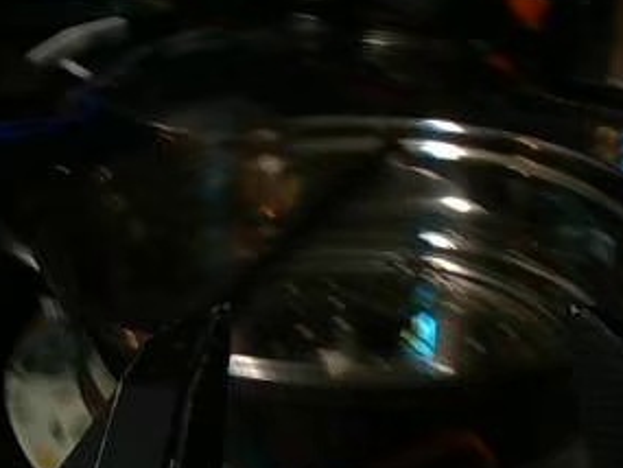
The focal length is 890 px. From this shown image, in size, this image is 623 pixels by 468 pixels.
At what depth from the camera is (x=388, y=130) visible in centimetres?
31.6

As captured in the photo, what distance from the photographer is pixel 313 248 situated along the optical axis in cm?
29.5

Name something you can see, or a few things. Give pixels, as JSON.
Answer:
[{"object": "bowl", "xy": [394, 324]}]

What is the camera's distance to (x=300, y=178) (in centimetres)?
30.7

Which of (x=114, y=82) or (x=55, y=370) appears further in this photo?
(x=114, y=82)

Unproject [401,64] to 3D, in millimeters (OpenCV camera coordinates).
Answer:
(56, -107, 554)

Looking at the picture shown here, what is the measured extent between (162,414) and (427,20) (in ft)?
1.573

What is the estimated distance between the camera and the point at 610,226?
0.259 meters

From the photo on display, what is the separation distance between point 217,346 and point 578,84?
369mm

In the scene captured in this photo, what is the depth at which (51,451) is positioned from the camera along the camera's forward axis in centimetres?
22.8

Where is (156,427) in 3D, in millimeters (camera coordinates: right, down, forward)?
(-14, 18, 83)

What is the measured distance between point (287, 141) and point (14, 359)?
11.6 centimetres

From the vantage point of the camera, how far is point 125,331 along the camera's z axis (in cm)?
19.6

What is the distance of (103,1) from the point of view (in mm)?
837

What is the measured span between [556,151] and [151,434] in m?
0.226

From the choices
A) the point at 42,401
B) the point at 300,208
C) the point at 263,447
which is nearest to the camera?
the point at 263,447

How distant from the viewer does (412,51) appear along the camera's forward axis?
558 millimetres
